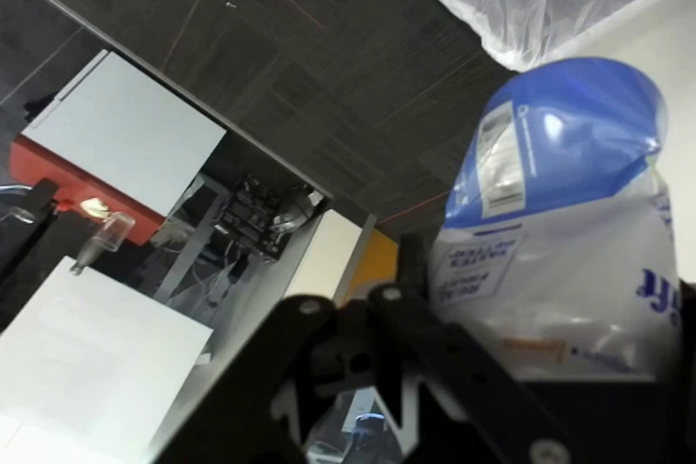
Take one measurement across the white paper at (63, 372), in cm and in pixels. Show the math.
Physical size ≈ 80.0 cm
Edge pixels: (0, 336), (157, 427)
Size in the image = √((157 − 0)² + (427 − 336)²) = 181 px
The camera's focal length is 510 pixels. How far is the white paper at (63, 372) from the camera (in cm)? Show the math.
Distance = focal length × physical size / size in the image = 510 × 80.0 / 181 = 225.4 cm
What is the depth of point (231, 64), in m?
2.106
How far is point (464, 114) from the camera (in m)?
1.942
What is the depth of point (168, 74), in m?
2.280
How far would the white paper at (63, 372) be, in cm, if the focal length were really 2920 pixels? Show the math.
Distance = focal length × physical size / size in the image = 2920 × 80.0 / 181 = 1290.6 cm
